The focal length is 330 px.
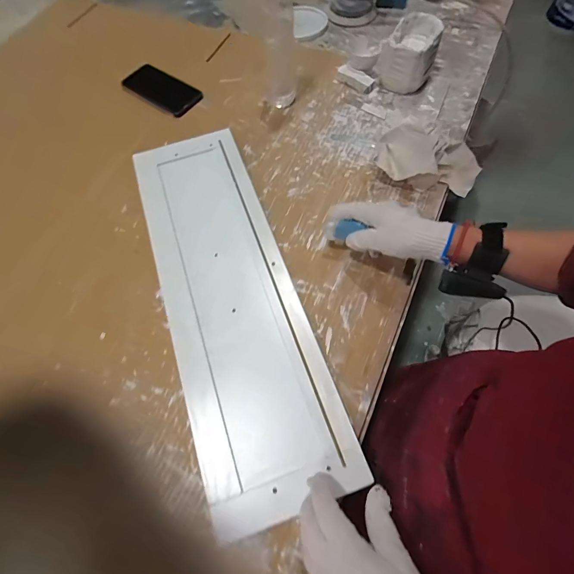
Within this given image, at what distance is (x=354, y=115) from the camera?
61.8cm

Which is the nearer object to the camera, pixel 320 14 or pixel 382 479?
pixel 382 479

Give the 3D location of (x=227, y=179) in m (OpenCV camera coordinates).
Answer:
(-0.100, -0.180, 0.549)

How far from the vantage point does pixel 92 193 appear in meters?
0.585

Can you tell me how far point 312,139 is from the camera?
1.964ft

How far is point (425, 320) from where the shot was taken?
4.228ft

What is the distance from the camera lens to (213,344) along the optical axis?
0.433 metres

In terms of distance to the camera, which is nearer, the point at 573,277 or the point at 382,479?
the point at 573,277

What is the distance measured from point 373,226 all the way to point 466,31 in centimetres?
63.9

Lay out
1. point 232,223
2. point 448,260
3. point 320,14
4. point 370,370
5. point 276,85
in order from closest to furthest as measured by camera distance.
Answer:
point 448,260 → point 370,370 → point 232,223 → point 276,85 → point 320,14

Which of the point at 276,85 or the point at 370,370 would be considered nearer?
the point at 370,370

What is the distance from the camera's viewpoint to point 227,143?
579mm

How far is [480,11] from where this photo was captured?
2.392ft

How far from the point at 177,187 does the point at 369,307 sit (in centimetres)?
36.7

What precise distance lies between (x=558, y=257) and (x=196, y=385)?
0.427 metres

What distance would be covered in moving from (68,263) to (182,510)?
0.405 m

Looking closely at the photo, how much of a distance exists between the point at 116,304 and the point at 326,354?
0.308m

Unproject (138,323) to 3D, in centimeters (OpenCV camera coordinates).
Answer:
(-20.9, 5.2, 46.1)

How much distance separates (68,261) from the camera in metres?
0.530

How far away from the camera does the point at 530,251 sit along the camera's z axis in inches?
13.54

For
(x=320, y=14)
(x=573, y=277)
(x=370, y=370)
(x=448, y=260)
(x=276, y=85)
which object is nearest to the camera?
(x=573, y=277)

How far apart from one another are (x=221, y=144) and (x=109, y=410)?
0.456m

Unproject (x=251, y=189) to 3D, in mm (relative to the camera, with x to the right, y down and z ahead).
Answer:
(-58, -162, 544)
